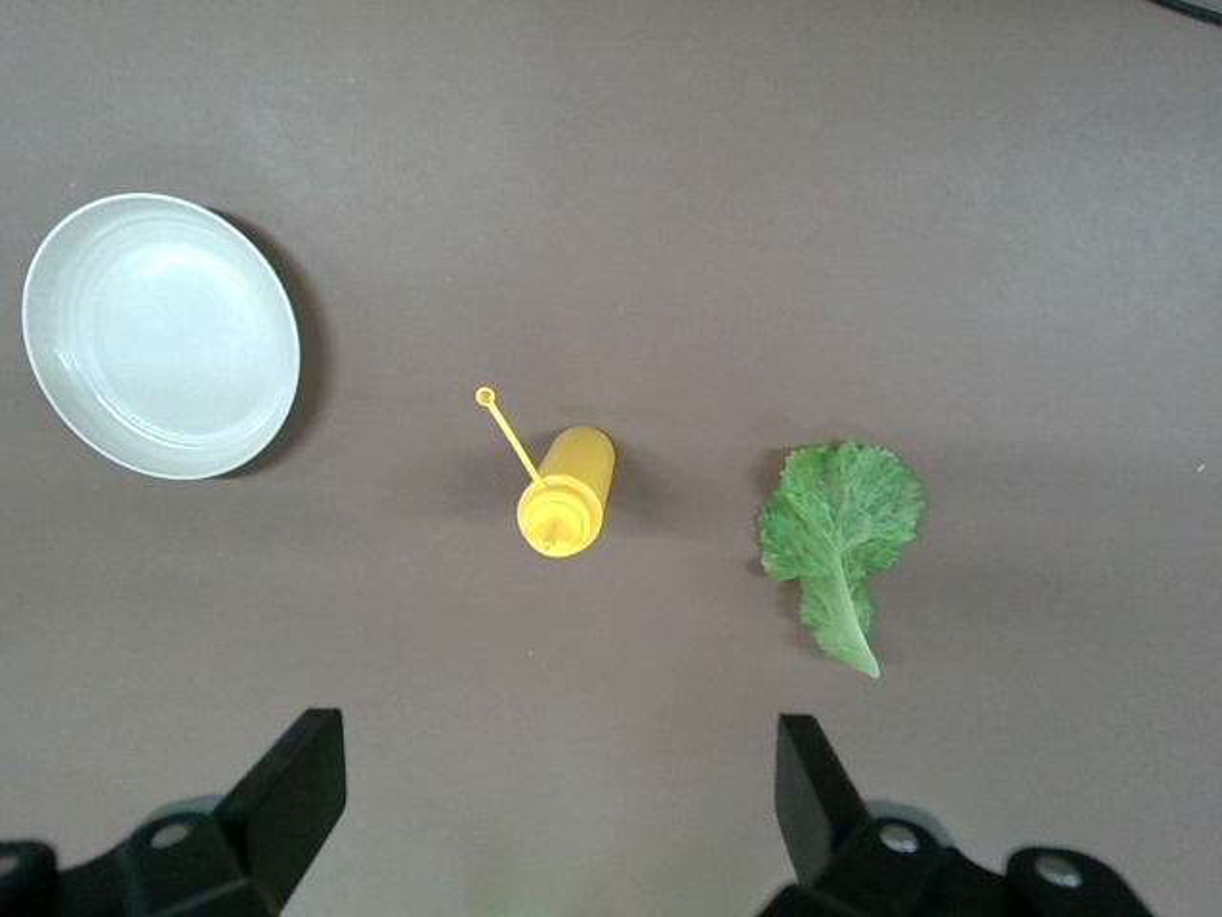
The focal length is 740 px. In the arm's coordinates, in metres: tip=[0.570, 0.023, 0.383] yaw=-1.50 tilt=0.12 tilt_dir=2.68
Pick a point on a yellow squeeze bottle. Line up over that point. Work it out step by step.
Yellow squeeze bottle: pixel (562, 505)
Spot straight below the gripper: (626, 430)
Error right in the image ≈ -0.030 m
Error up in the image ≈ -0.015 m
Image right, in the arm's axes = (cos(yaw), sin(yaw)) = (cos(-1.50), sin(-1.50)) = (0.071, -0.997)
Image up, in the arm's axes = (-sin(yaw), cos(yaw)) = (0.997, 0.071)
Move = error right · image right + error up · image up = -0.030 · (0.071, -0.997) + (-0.015) · (0.997, 0.071) = (-0.017, 0.029) m
Goal = tip + move = (0.570, 0.023) + (-0.017, 0.029) = (0.553, 0.052) m
Length of the move = √((-0.017)² + 0.029²) = 0.034 m
Lined up before moving (within 0.02 m)? 0.034 ≥ 0.02, so no
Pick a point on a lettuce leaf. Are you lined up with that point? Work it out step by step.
Lettuce leaf: pixel (846, 505)
Spot straight below the gripper: (626, 430)
Error right in the image ≈ 0.157 m
Error up in the image ≈ -0.051 m
Image right, in the arm's axes = (cos(yaw), sin(yaw)) = (cos(-1.50), sin(-1.50)) = (0.071, -0.997)
Image up, in the arm's axes = (-sin(yaw), cos(yaw)) = (0.997, 0.071)
Move = error right · image right + error up · image up = 0.157 · (0.071, -0.997) + (-0.051) · (0.997, 0.071) = (-0.040, -0.160) m
Goal = tip + move = (0.570, 0.023) + (-0.040, -0.160) = (0.530, -0.137) m
Length of the move = √((-0.040)² + (-0.160)²) = 0.165 m
Lined up (within 0.02 m)? 0.165 ≥ 0.02, so no
